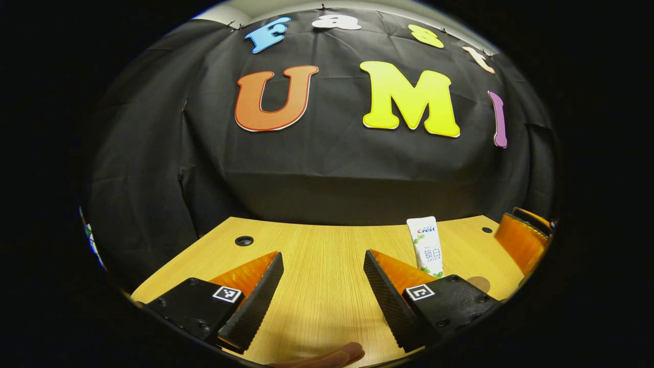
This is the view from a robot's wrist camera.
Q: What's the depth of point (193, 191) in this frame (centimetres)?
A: 46.8cm
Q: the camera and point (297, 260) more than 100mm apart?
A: yes
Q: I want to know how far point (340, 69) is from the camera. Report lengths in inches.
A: 15.5in
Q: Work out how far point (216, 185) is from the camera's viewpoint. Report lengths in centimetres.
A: 48.2cm
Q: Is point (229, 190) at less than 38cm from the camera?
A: no
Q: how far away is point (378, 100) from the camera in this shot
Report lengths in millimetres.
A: 402mm
